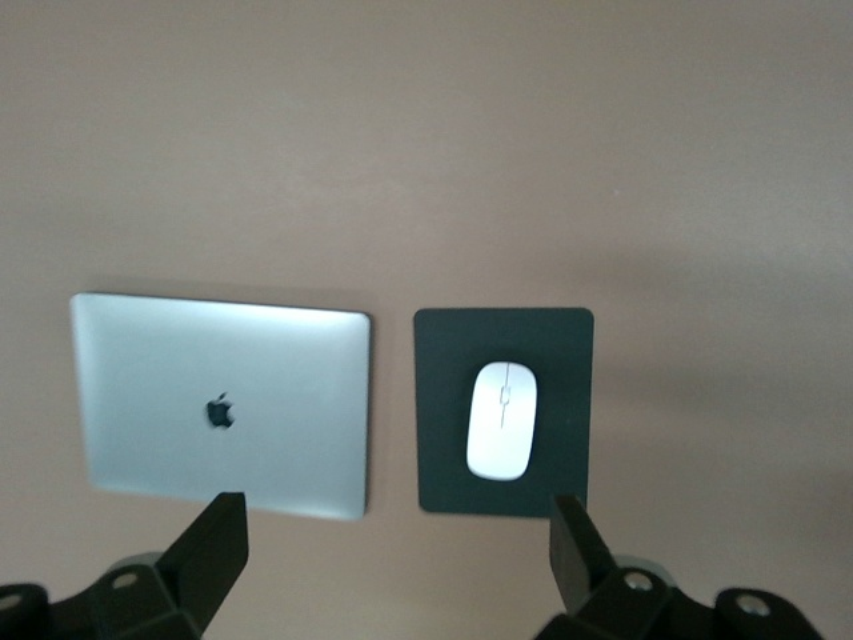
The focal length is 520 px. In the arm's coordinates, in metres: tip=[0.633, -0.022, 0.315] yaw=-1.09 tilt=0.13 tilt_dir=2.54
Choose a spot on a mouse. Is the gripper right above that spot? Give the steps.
Mouse: pixel (503, 422)
Where the gripper would land: (459, 341)
Offset right in the image ≈ 0.041 m
Offset up in the image ≈ -0.071 m
Image right, in the arm's axes = (cos(yaw), sin(yaw)) = (cos(-1.09), sin(-1.09)) = (0.462, -0.887)
Image up, in the arm's axes = (-sin(yaw), cos(yaw)) = (0.887, 0.462)
Move = offset right * image right + offset up * image up = 0.041 * (0.462, -0.887) + (-0.071) * (0.887, 0.462) = (-0.044, -0.069) m
New position = tip + move = (0.633, -0.022) + (-0.044, -0.069) = (0.589, -0.091) m
Length of the move = sqrt((-0.044)^2 + (-0.069)^2) = 0.082 m
Lined up (within 0.02 m)? 0.082 >= 0.02, so no
